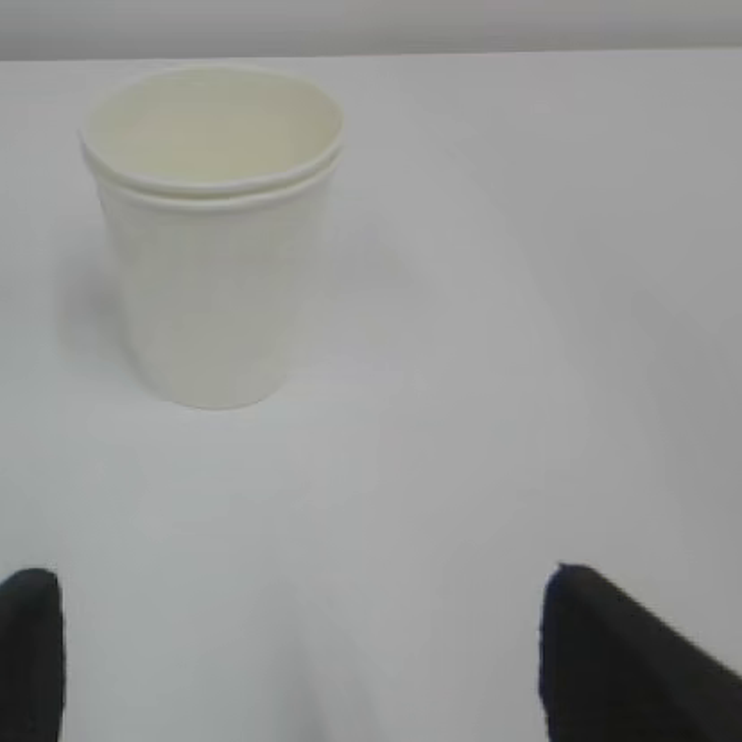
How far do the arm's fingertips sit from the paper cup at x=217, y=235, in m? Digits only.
0.131
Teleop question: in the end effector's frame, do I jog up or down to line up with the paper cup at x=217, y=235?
up
